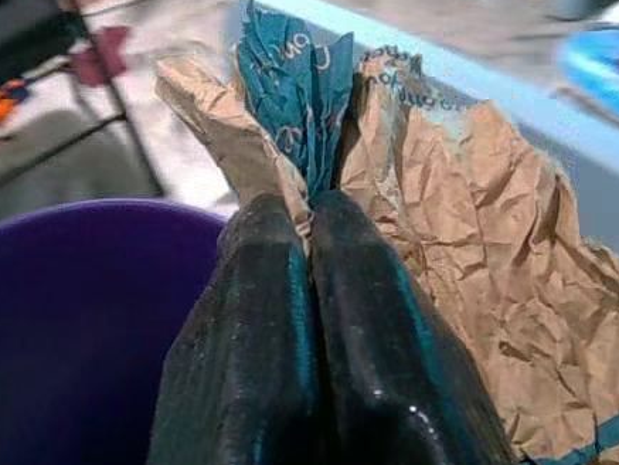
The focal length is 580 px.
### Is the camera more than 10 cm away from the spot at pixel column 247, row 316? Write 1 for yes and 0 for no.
0

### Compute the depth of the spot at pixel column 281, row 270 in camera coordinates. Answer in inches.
3 in

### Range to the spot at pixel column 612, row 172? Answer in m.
0.23 m

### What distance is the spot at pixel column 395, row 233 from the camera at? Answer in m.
0.12 m

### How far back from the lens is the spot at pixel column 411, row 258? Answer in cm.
11 cm

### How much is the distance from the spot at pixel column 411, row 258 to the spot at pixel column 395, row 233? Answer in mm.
7 mm

